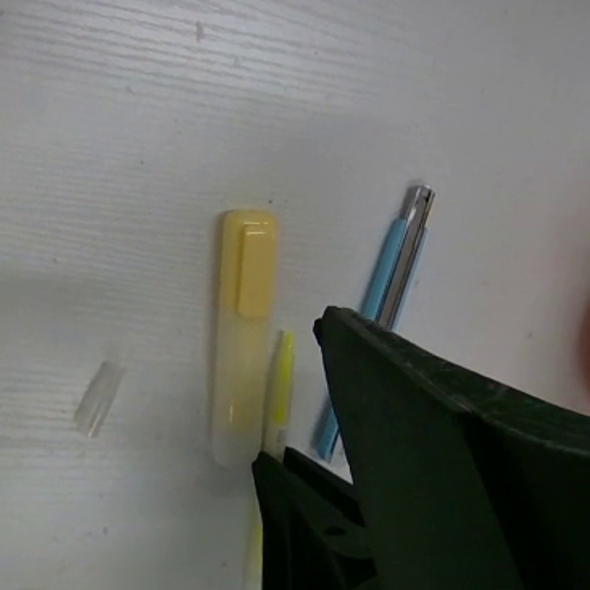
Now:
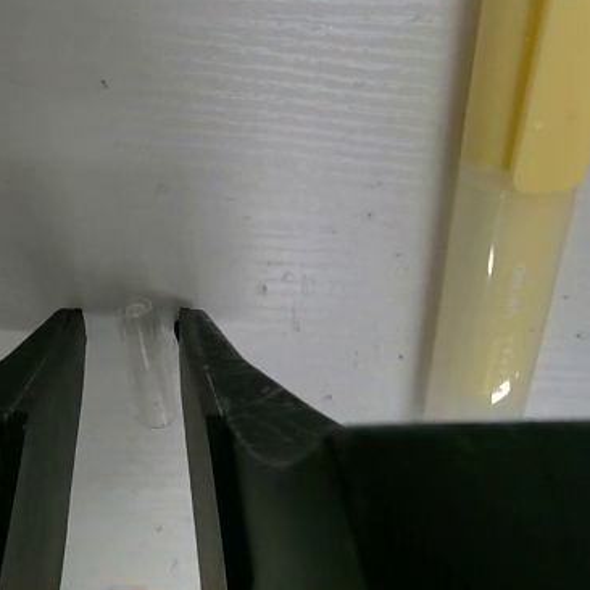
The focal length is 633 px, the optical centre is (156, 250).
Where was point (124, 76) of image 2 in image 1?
[64, 257]
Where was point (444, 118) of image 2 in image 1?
[211, 284]
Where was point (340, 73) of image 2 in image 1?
[164, 261]
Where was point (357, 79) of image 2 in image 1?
[171, 264]
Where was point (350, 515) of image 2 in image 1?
on the gripper
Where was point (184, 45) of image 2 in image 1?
[93, 245]
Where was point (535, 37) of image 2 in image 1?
[243, 251]
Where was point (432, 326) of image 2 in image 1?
[212, 392]
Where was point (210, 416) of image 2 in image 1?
on the gripper
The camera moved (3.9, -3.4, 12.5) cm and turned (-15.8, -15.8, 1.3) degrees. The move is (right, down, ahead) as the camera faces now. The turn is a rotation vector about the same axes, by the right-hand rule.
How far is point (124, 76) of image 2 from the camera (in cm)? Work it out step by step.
Same point in image 1: (64, 257)
Lens distortion: small
With the camera's turn undone = (64, 257) rotated by (15.8, 15.8, -1.3) degrees = (239, 78)
Parallax in x = 239 - 124 = 115 px
Pixels from centre = 239 - 156 = 83 px
Depth = (focal length · move right - pixels from centre · move ahead) / parallax = (633 · 3.9 - 83 · 12.5) / 115 = (2468.7 - 1037.5) / 115 = 1431.2 / 115 = 12.4 cm
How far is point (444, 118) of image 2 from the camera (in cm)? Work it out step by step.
Same point in image 1: (211, 284)
Lens distortion: small
With the camera's turn undone = (211, 284) rotated by (15.8, 15.8, -1.3) degrees = (400, 99)
Parallax in x = 400 - 444 = -44 px
Pixels from centre = 400 - 156 = 244 px
Depth = (focal length · move right - pixels from centre · move ahead) / parallax = (633 · 3.9 - 244 · 12.5) / (-44) = (2468.7 - 3050) / (-44) = -581.3 / (-44) = 13.2 cm
